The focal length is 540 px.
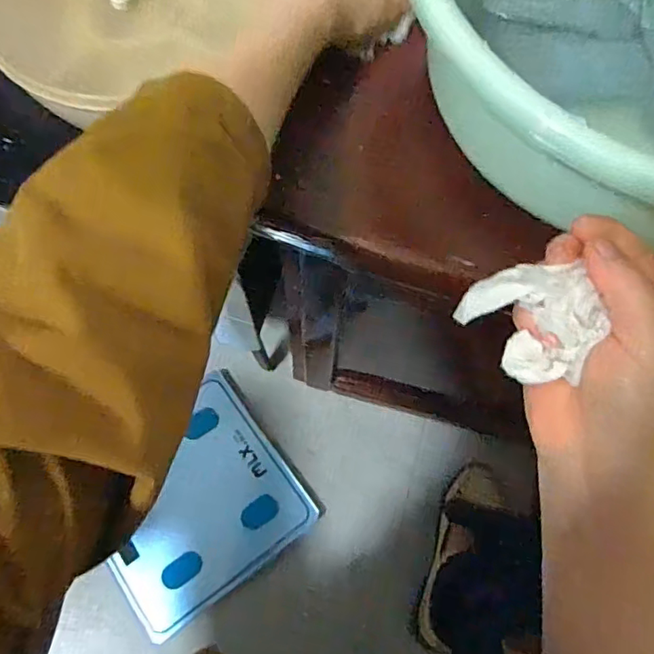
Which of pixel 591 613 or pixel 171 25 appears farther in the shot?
pixel 171 25

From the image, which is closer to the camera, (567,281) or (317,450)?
(567,281)

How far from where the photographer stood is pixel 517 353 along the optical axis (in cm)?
28.2

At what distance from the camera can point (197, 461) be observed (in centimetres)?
80.4

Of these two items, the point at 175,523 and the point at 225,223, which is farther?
the point at 175,523

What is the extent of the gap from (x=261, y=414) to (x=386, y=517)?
0.793ft

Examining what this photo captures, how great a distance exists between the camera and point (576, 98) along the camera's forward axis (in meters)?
0.38

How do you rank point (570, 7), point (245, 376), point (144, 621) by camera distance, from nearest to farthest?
1. point (570, 7)
2. point (144, 621)
3. point (245, 376)

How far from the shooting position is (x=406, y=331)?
0.87 m

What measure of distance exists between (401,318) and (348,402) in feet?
0.52

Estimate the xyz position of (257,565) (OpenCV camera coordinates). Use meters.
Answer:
(-0.099, 0.338, 0.769)

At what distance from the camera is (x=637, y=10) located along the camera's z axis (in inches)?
15.07

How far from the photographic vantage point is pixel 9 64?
49.0cm

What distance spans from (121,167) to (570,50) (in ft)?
1.07

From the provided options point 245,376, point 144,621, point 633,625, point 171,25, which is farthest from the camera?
point 245,376

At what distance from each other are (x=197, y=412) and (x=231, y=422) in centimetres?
5.2

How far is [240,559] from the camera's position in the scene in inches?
30.33

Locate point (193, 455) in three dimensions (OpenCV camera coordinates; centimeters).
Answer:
(-19.8, 19.1, 80.6)

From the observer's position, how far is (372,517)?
792mm

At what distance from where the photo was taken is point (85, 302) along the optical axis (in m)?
0.19

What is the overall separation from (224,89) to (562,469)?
255mm

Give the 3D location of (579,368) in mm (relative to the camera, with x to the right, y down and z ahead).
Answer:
(122, 20, 262)

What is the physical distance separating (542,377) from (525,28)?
0.864 feet
